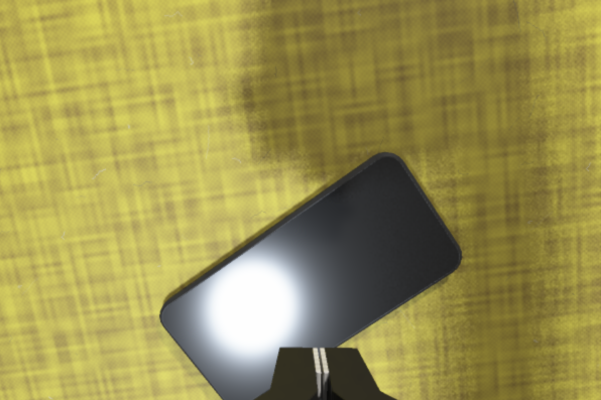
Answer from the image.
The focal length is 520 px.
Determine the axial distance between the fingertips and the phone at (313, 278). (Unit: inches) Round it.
About 4 inches, forward only.

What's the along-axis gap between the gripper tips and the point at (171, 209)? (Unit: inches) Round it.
Something like 5 inches.

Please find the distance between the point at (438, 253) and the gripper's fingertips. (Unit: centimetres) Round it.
I'd put it at 13 centimetres.

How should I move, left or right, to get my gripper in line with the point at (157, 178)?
Left, judging by the image.

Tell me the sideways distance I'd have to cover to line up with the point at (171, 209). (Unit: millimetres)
Approximately 63 millimetres to the left.

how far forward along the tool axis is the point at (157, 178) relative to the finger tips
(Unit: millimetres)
Something like 117 millimetres.

